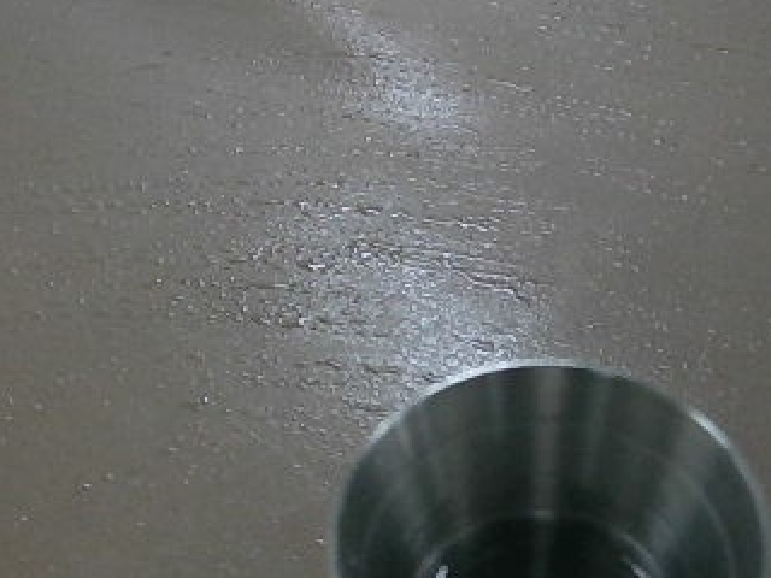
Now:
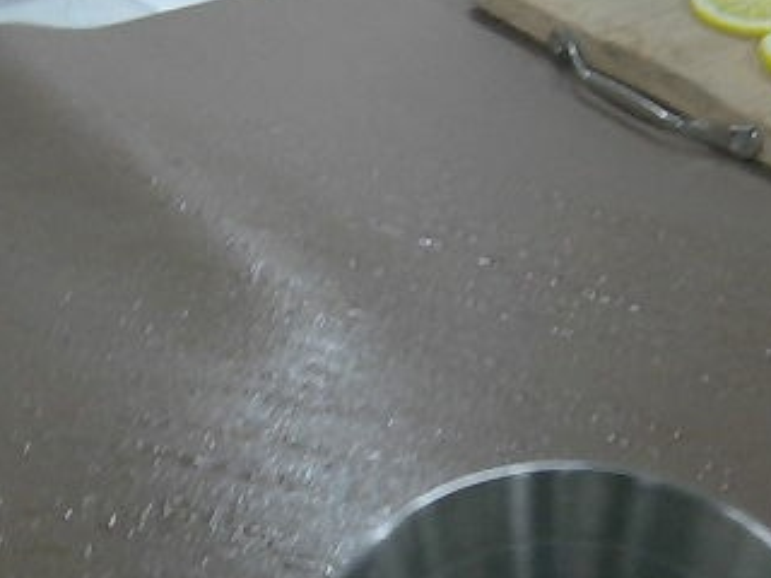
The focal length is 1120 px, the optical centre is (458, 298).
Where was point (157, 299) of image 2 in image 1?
[305, 85]
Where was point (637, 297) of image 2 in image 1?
[754, 48]
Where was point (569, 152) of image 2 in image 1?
out of view
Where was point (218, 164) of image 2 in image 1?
out of view
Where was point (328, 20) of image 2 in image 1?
out of view
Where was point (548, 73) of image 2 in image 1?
out of view
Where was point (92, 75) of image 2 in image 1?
out of view
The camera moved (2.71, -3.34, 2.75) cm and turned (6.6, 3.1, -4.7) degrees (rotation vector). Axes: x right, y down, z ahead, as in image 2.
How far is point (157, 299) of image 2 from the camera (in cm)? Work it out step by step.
In image 1: (305, 85)
Lens distortion: small
Without the rotation = (305, 85) rotated by (-6.6, -3.1, 4.7) degrees = (258, 201)
Parallax in x = 258 − 157 = 101 px
Pixels from centre = 258 − 458 = -200 px
Depth = (focal length × move right − pixels from centre × move ahead) ÷ parallax = (1120 × 2.71 − (-200) × 2.75) ÷ 101 = (3035.2 − (-550)) ÷ 101 = 3585.2 ÷ 101 = 35.5 cm
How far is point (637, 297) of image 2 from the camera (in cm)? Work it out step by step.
In image 1: (754, 48)
Lens distortion: small
Without the rotation = (754, 48) rotated by (-6.6, -3.1, 4.7) degrees = (699, 205)
Parallax in y = 205 − 297 = -92 px
Pixels from centre = 205 − 298 = -93 px
Depth = (focal length × move down − pixels from centre × move ahead) ÷ parallax = (1120 × (-3.34) − (-93) × 2.75) ÷ (-92) = (-3740.8 − (-255.75)) ÷ (-92) = -3485.05 ÷ (-92) = 37.9 cm
